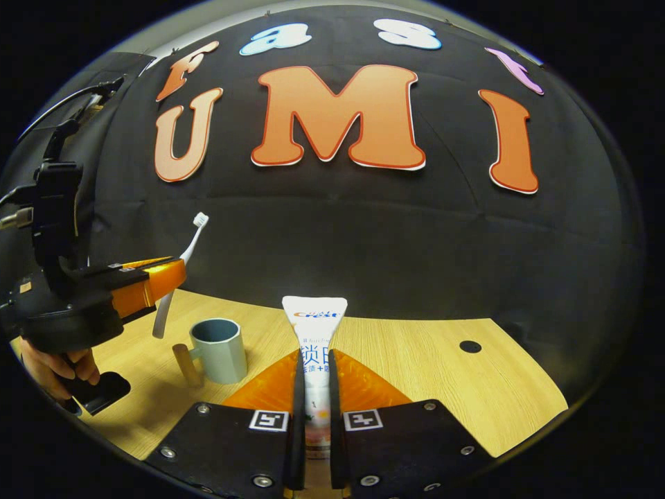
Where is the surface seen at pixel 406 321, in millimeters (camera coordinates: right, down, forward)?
(173, 183, 463)

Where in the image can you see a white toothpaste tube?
[314, 333]

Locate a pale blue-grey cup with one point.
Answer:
[219, 340]

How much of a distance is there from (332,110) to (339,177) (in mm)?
164

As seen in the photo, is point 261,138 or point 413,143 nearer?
point 413,143

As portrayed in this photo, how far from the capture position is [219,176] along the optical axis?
44.4 centimetres

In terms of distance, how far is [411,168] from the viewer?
14.59 inches

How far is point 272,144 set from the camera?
0.402m

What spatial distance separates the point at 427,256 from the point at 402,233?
77 mm

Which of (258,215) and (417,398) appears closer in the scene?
(417,398)

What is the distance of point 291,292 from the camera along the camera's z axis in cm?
49.2

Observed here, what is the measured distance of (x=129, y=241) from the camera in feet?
1.691

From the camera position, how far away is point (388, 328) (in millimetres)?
435

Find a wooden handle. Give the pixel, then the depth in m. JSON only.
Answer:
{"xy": [186, 364], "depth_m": 0.196}

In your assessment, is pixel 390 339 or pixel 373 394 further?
pixel 390 339

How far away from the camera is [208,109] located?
0.394 metres

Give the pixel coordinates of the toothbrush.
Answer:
(187, 247)

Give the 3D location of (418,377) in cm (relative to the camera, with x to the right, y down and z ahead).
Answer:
(14.0, 22.2, 27.2)

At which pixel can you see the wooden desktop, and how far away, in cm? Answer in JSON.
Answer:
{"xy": [456, 388], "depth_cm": 23.0}

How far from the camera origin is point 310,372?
10.7 centimetres

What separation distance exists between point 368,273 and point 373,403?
384 millimetres

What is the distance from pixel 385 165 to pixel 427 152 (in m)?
0.090
